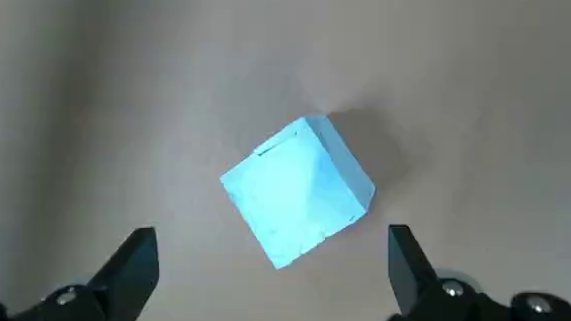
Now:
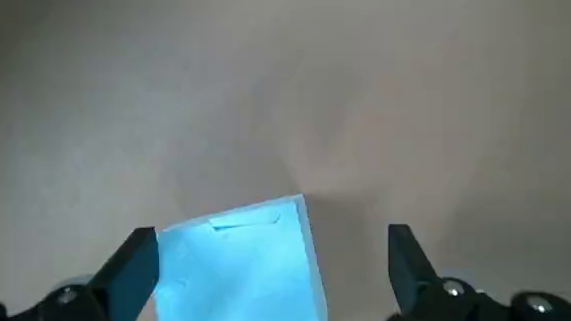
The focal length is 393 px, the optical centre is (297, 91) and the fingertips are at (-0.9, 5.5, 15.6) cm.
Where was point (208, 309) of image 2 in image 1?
[276, 213]
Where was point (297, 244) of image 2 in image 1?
[317, 149]
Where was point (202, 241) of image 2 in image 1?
[254, 166]
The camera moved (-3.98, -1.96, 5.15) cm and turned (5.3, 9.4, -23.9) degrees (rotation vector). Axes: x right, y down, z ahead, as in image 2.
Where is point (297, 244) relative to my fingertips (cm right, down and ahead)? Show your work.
Same point in image 1: (317, 149)
Lens distortion: small
Without the rotation = (317, 149) rotated by (-5.3, -9.4, 23.9) degrees = (220, 176)
Shift in x = 220 − 297 = -77 px
Pixels from centre = 220 − 297 = -77 px
Depth = (focal length × move right − pixels from centre × move ahead) / shift = (393 × (-3.98) − (-77) × 5.15) / (-77) = (-1564.14 − (-396.55)) / (-77) = -1167.59 / (-77) = 15.2 cm
Right of the camera = (x − centre x) × depth / focal length = (297 − 297) × 15.2 / 393 = 0.0 cm
Down from the camera = (y − centre y) × depth / focal length = (244 − 91) × 15.2 / 393 = 5.9 cm
Offset = (right, down, depth) − fingertips = (0.0, 5.9, 15.2) − (-0.9, 5.5, 15.6) = (0.9, 0.4, -0.4) cm
Between the fingers? yes
